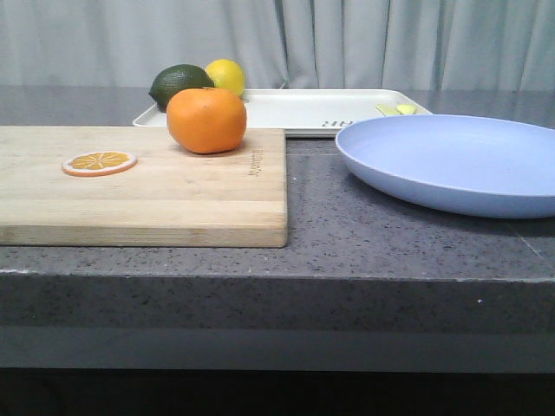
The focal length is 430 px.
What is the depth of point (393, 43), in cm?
79.7
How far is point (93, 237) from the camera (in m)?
0.270
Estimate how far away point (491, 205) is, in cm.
27.8
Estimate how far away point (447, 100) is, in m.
0.835
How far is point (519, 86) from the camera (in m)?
0.829
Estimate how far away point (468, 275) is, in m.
0.244
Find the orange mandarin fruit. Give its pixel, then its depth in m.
(199, 120), 0.367 m
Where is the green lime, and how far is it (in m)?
(173, 79), 0.588 m
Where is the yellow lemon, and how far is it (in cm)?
(225, 74), 64.4 cm
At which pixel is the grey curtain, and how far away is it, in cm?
(275, 44), 79.4 cm
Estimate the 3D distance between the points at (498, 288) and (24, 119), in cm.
93.5
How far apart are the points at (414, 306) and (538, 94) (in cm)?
76.8
